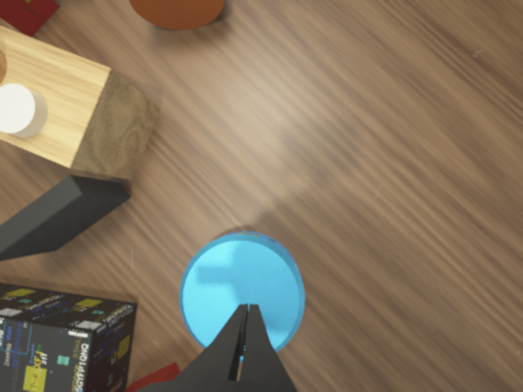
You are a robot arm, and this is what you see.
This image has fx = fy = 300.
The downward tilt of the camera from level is 86°.
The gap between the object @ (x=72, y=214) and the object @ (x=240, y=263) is 73 millimetres.
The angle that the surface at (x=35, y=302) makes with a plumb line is 0°.
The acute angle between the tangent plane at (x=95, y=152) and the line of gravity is 0°.
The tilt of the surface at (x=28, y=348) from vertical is 90°.
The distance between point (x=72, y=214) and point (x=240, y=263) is 117 millimetres.
